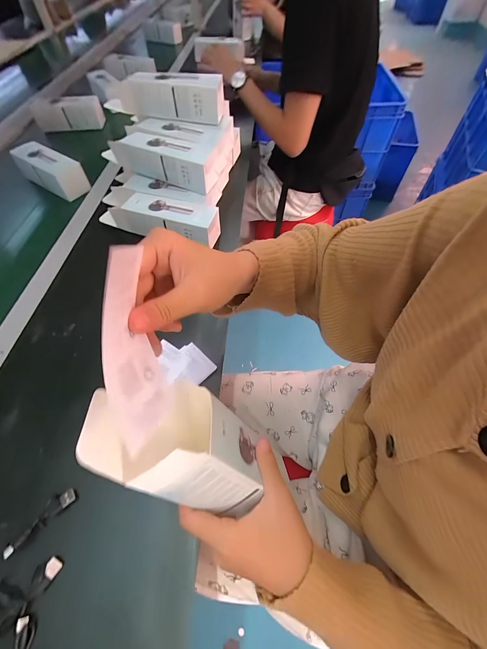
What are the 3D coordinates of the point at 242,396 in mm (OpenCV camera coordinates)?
(-3, 132, 494)

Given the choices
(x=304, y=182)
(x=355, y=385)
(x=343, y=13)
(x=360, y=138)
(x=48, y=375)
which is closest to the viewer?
(x=48, y=375)

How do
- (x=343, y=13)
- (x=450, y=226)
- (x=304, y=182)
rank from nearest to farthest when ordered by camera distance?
(x=450, y=226), (x=343, y=13), (x=304, y=182)

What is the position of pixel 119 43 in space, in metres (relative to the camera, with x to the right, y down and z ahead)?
(-0.541, -1.232, 1.187)

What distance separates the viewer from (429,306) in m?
0.244

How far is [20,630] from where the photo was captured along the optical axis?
0.785 feet

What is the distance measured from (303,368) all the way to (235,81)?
1024mm

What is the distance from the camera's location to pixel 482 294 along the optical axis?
0.207 m

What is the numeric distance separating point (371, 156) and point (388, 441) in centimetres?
131.4

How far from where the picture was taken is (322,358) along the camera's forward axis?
4.018 ft

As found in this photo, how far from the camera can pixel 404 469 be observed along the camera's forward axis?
25.8cm

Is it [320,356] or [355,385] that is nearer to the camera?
[355,385]

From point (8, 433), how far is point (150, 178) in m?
0.463

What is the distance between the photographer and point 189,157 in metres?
0.454

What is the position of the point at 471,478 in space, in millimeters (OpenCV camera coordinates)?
(168, 113, 199)

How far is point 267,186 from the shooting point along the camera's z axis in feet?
3.082

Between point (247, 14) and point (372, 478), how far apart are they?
1.823 m

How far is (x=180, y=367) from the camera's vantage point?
37.5 centimetres

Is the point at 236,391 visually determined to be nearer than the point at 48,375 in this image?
No

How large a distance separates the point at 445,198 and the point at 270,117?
749 millimetres

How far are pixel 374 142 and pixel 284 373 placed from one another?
3.762 ft

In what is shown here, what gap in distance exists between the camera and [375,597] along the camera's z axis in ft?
0.770

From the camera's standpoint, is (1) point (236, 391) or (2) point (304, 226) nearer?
(2) point (304, 226)
